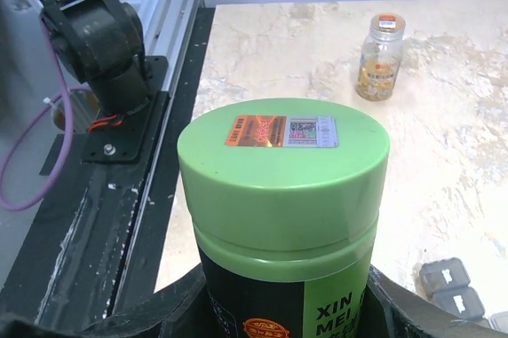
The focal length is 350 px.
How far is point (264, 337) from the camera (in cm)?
9.3
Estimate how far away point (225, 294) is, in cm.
8.8
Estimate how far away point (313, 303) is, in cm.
8.5
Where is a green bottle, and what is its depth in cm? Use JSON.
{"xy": [282, 175], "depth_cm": 6.6}
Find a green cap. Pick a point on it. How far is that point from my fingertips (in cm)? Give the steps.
Where the fingertips would meet: at (288, 260), depth ≈ 14.9 cm
Green cap: at (298, 194), depth ≈ 6.4 cm
Ahead = object depth − fingertip depth = 6.4 − 14.9 = -8.5 cm
Right of the fingertips ≈ 0.3 cm
Down from the fingertips ≈ -2.2 cm
Distance = √(ahead² + right² + down²) = √((-8.5)² + 0.3² + (-2.2)²) = 8.8 cm
